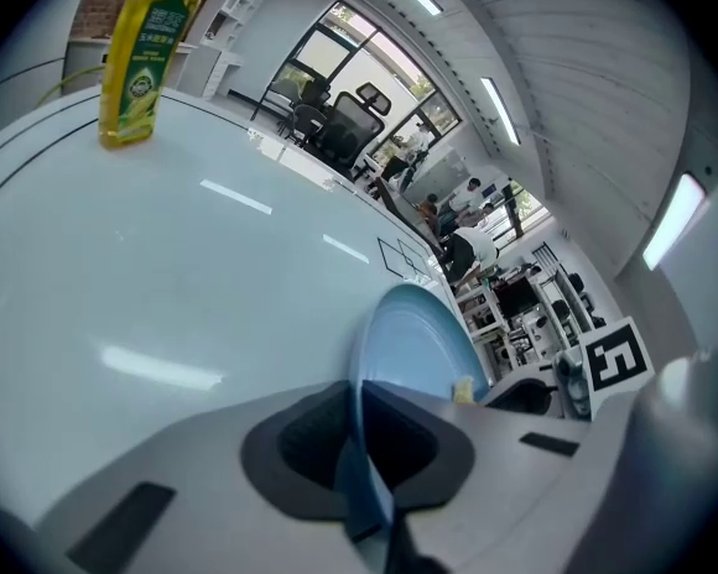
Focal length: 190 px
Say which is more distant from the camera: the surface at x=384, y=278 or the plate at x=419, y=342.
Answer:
The surface at x=384, y=278
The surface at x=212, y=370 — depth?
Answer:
7.3 centimeters
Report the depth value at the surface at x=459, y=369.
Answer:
22.8 centimeters
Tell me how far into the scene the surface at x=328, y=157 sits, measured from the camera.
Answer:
152.0 centimeters
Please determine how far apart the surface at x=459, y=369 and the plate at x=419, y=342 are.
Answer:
9.7 centimeters
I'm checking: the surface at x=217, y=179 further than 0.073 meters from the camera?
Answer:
Yes
